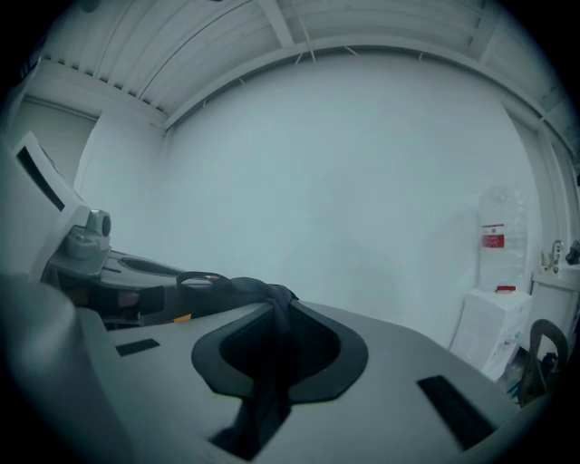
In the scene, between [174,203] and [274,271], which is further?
[174,203]

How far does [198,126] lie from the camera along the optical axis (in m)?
1.085

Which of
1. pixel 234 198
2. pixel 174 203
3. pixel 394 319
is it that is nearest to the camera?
pixel 394 319

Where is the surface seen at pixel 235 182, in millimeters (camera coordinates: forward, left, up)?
(857, 356, 328)

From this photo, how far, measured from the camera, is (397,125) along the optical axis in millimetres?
537

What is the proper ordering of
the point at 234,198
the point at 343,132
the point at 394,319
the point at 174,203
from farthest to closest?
the point at 174,203 → the point at 234,198 → the point at 343,132 → the point at 394,319

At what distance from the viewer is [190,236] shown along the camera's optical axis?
98.6 centimetres

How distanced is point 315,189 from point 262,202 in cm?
31.2

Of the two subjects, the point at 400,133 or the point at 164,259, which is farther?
the point at 164,259

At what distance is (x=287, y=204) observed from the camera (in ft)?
2.399

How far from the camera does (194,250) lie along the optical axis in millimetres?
963

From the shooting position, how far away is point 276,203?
752mm

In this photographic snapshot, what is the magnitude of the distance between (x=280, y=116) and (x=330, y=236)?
860 millimetres

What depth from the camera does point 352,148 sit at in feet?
2.066

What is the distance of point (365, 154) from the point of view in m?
0.606

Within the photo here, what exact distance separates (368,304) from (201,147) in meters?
1.696

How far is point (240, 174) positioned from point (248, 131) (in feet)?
1.147

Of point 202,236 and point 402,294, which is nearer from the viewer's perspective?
point 402,294

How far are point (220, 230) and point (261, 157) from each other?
21.75 inches

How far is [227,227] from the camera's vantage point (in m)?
0.858

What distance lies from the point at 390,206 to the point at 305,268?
516mm

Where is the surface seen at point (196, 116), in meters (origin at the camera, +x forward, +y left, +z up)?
(1.138, 1.075, 1.346)

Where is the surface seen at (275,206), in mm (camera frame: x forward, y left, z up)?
(752, 69, 141)
